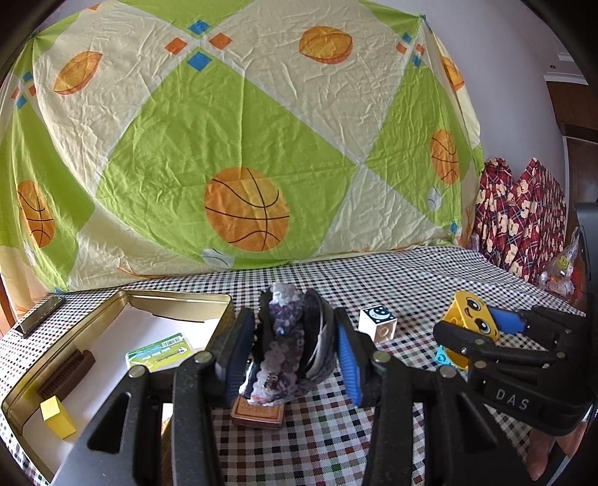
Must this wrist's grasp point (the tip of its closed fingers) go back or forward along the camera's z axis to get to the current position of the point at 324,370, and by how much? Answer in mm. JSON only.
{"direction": "back", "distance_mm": 32}

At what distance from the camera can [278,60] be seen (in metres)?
0.33

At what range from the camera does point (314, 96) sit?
36.9 cm

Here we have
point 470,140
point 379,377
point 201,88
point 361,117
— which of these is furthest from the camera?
point 470,140

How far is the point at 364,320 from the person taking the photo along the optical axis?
0.841 feet

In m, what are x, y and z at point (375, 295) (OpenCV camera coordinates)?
(0.136, 0.065, 0.351)

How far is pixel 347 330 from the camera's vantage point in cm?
9.3

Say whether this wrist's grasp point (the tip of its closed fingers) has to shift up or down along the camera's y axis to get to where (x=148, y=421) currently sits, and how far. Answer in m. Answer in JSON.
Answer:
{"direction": "down", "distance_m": 0.017}

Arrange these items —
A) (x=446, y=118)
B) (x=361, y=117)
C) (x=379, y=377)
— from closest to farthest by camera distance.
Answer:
(x=379, y=377)
(x=361, y=117)
(x=446, y=118)

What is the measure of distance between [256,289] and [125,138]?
0.37 metres

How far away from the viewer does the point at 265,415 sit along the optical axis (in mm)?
147

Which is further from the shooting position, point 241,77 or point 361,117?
point 361,117

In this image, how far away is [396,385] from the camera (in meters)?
0.06

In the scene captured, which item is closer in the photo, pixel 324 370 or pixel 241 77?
pixel 324 370

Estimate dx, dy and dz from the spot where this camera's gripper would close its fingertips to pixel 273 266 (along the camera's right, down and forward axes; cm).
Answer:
(-4.0, -1.2, 34.0)

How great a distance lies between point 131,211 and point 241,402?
1.238ft

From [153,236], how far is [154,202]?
0.07 m

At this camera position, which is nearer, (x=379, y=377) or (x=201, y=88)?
(x=379, y=377)

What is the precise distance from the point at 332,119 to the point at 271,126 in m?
0.13

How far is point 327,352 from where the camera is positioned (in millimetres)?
98

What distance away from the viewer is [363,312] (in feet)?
0.85

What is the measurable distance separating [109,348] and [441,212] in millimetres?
769

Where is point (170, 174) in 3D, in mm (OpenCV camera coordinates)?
(-213, -142, 340)

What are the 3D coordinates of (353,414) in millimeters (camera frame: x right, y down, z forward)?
(52, 136, 156)

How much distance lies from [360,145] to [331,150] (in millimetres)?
71

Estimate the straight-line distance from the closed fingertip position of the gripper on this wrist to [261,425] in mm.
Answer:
103

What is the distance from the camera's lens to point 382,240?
1.661ft
